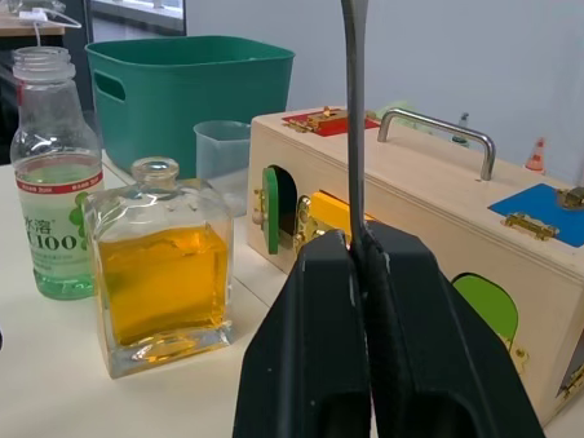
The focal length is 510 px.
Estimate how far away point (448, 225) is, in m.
0.321
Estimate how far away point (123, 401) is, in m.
0.325
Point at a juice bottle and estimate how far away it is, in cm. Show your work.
Pixel: (57, 189)
Edges: (34, 52), (84, 298)
Span in pixels = √((84 - 34)² + (298 - 52)²) = 251 px
True span ≈ 19.2 cm
Distance from the camera = focal length · true span / span in pixels = 510 · 19.2 / 251 = 39.0 cm
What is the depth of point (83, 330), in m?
0.381
